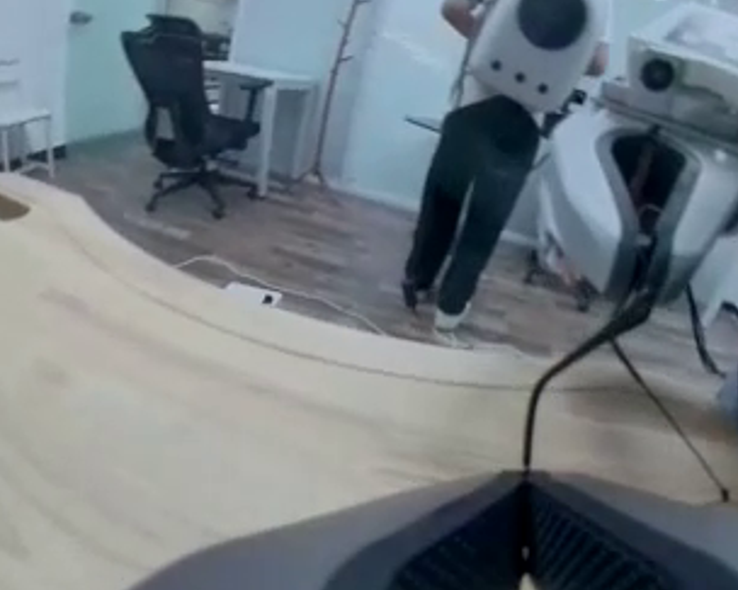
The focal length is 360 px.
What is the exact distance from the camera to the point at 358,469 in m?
0.160

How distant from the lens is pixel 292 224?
224.2 centimetres

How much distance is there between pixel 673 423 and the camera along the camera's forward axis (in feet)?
0.594

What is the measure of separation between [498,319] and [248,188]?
191.2 centimetres

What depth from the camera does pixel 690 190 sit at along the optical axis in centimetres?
9.8

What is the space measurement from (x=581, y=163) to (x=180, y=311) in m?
0.236

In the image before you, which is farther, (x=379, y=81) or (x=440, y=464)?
(x=379, y=81)

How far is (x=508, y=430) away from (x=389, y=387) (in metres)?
0.070

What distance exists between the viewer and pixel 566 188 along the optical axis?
113 mm

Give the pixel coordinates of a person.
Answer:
(501,125)

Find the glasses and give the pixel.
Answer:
(581,345)

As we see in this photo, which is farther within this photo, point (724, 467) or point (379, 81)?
point (379, 81)

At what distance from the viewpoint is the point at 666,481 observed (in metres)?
0.145

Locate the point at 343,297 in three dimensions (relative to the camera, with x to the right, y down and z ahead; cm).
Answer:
(-11.4, 1.0, 170.4)

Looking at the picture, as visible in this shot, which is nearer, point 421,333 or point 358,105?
point 421,333

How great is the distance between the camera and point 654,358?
150.9cm

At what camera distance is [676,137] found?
12.0cm

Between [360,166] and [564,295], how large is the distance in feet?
5.651

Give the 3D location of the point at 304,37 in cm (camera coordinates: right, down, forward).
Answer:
(-58.2, -181.2, 247.7)
